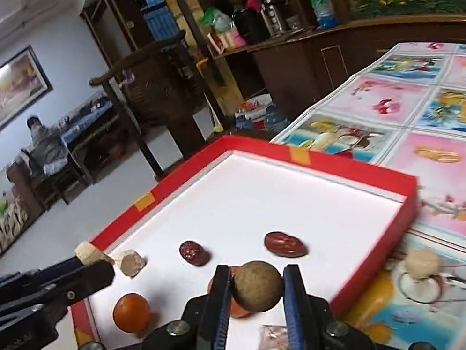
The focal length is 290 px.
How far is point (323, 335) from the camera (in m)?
0.08
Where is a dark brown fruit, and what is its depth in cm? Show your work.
Pixel: (280, 243)
Edges: (265, 237), (306, 254)
Size in pixels = √((306 - 265)² + (254 - 237)²) = 44 px
Real size ≈ 3.3 cm
Depth = focal length × real size / size in pixels = 290 × 3.3 / 44 = 21.8 cm
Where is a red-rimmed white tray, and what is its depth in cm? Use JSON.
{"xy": [240, 188], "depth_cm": 31.1}
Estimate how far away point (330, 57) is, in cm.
133.6
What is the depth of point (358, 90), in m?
0.41
